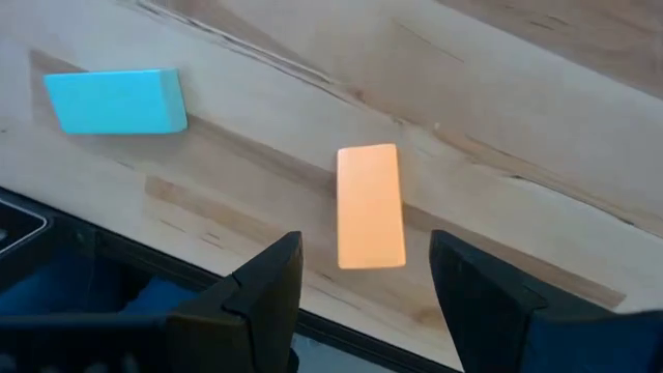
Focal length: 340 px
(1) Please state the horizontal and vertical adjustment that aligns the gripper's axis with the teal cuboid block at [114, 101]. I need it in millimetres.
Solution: Move 118mm to the left and 39mm up.
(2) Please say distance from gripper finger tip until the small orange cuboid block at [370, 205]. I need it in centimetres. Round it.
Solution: Looks like 4cm.
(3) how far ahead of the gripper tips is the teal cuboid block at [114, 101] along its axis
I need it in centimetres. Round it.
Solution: Roughly 7cm.
